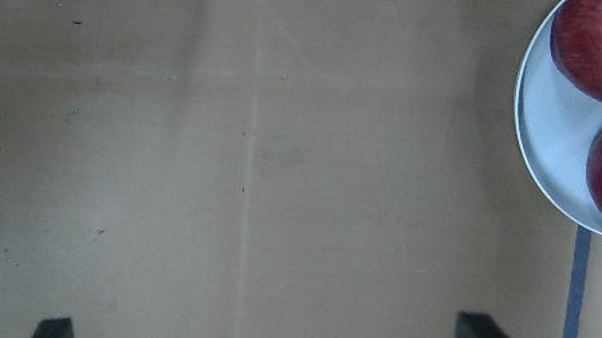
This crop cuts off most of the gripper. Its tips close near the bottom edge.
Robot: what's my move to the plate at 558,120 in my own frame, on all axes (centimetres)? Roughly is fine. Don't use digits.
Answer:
right: twenty-one centimetres, up: three centimetres, forward: twenty-four centimetres
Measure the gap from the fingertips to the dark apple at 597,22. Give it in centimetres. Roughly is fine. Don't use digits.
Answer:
twenty-nine centimetres
